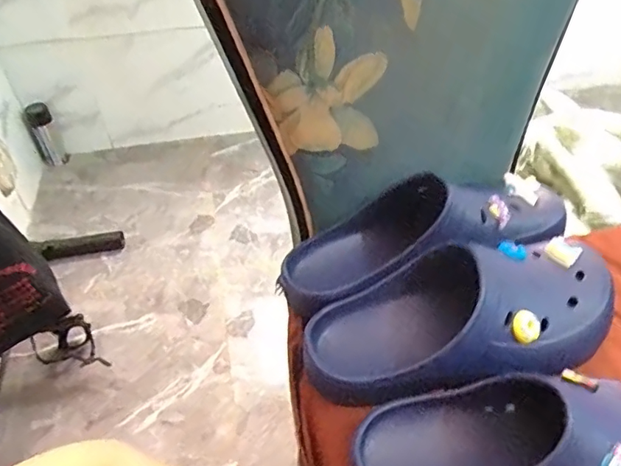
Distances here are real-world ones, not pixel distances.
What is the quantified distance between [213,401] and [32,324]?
0.532 meters

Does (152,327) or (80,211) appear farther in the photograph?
(80,211)

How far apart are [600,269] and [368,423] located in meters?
0.265

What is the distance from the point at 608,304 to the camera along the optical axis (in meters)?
0.454

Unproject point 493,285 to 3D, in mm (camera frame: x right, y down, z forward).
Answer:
(149, 43, 413)

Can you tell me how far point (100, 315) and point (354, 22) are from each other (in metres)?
1.087

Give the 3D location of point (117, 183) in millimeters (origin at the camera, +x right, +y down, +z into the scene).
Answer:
(-647, -165, 1778)

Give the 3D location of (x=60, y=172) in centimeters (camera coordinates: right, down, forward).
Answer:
(-77.1, -18.8, 164.5)

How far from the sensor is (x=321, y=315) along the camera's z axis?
0.460m

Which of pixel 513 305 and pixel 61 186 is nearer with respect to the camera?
pixel 513 305

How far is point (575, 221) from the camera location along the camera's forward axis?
0.905 m

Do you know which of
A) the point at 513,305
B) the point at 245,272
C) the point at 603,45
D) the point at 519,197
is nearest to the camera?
the point at 513,305

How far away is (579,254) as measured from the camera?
47.8 cm

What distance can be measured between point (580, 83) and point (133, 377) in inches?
74.15

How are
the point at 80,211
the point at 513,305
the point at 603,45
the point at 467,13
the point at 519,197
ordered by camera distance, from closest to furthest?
1. the point at 513,305
2. the point at 467,13
3. the point at 519,197
4. the point at 80,211
5. the point at 603,45

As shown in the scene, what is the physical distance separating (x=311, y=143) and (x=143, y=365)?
2.795 feet

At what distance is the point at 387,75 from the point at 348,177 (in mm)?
105

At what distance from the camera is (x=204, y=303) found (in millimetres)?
1266

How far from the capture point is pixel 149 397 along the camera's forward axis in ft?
3.666

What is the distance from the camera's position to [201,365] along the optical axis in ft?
3.850

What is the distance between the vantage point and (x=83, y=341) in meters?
1.234

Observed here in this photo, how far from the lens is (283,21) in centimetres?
41.5

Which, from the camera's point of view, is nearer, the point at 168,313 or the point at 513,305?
the point at 513,305
